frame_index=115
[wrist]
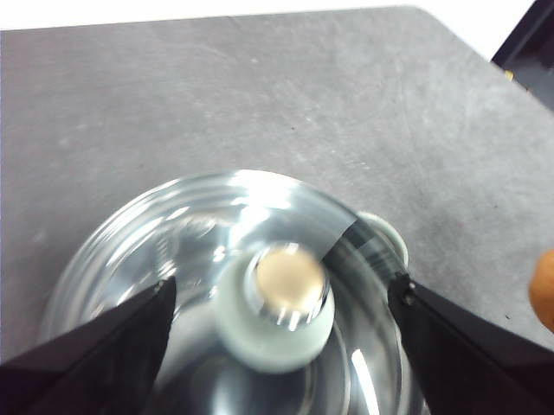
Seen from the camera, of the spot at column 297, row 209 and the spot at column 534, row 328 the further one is the spot at column 534, row 328.
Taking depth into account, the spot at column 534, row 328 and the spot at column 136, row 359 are 53 cm apart.
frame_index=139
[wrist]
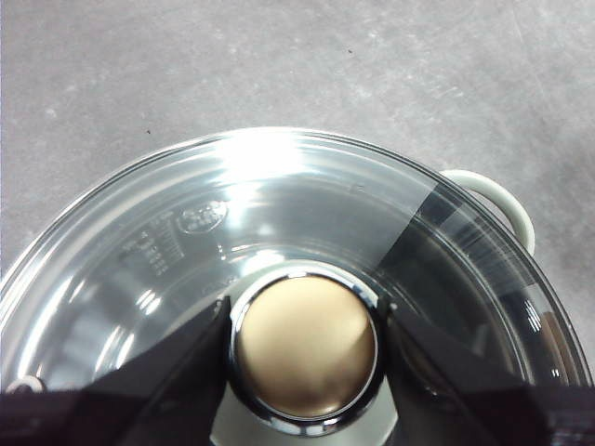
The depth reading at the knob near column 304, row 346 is 11 cm.
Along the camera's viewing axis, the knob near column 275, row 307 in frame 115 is 20 cm out.
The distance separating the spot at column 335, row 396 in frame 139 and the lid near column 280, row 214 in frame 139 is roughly 13 cm.
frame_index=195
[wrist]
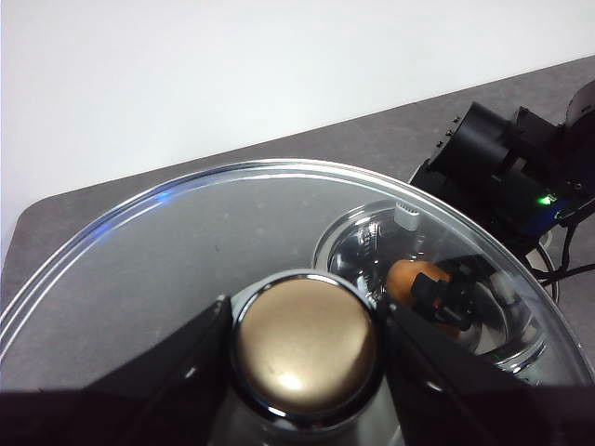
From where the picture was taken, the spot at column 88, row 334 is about 19 cm away.
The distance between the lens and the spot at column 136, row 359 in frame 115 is 10 cm.
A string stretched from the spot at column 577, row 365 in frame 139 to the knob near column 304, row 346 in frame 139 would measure 13 cm.
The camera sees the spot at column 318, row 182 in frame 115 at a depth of 53 cm.
